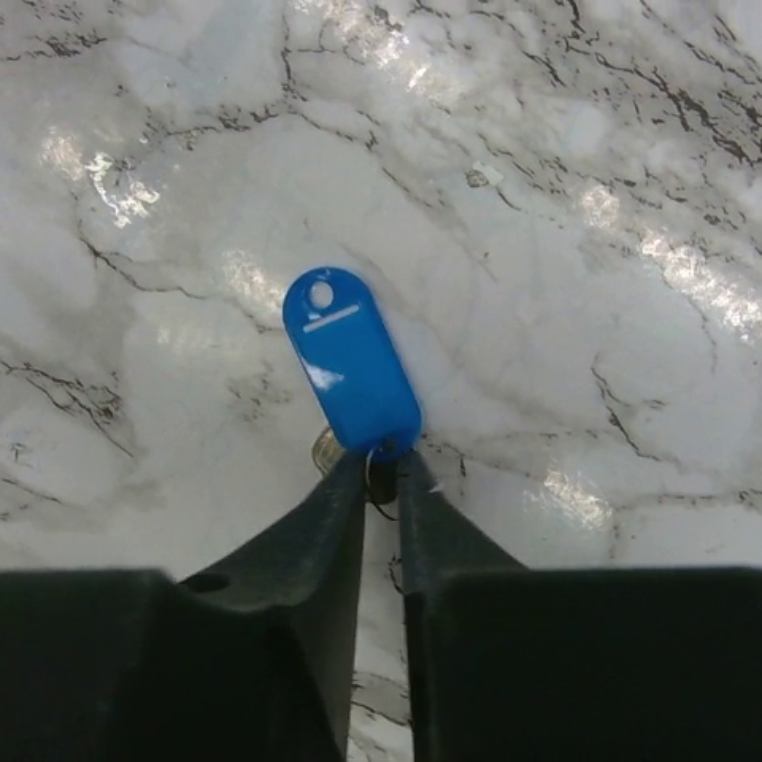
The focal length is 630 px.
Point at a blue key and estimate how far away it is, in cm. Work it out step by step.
Pixel: (351, 362)
Edge pixels: (309, 270), (396, 456)
Apparent span = √((396 - 309)² + (456 - 270)²) = 205 px
True span ≈ 4.8 cm
Distance from the camera = focal length × true span / apparent span = 630 × 4.8 / 205 = 14.8 cm
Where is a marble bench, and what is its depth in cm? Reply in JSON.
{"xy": [656, 191], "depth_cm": 13.3}
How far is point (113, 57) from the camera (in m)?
0.14
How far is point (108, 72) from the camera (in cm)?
13.6
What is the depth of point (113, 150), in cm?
14.1
